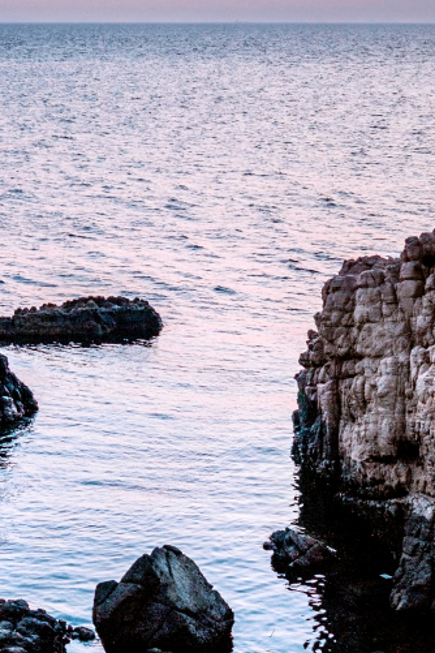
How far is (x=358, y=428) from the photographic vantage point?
136 ft

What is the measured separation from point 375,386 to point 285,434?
430 inches

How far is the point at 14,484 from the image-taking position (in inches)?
1802

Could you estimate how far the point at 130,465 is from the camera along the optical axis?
47.2 m

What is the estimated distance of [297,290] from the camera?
248 feet

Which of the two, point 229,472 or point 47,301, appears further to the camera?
point 47,301

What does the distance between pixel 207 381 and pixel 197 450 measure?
9.24m

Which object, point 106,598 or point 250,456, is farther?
point 250,456

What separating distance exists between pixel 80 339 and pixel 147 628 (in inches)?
1315

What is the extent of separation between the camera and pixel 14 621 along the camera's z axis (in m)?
33.6

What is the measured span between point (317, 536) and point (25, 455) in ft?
42.9

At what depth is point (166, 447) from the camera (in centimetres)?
4912

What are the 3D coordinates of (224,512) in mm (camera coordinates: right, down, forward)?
(235, 6451, 43197)

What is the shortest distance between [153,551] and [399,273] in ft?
43.5

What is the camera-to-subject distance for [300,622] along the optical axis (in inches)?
1407

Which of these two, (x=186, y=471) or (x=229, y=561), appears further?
(x=186, y=471)

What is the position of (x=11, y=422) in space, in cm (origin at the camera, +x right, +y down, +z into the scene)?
(-875, 409, 5218)

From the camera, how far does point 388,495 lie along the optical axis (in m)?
40.2

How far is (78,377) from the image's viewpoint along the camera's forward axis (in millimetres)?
58965

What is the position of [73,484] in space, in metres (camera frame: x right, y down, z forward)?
(-5.32, 5.82, 45.65)

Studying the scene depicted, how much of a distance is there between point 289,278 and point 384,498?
3929cm

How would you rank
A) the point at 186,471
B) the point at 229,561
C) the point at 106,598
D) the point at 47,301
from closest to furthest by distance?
the point at 106,598
the point at 229,561
the point at 186,471
the point at 47,301

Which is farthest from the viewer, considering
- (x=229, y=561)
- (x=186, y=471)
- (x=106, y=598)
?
(x=186, y=471)
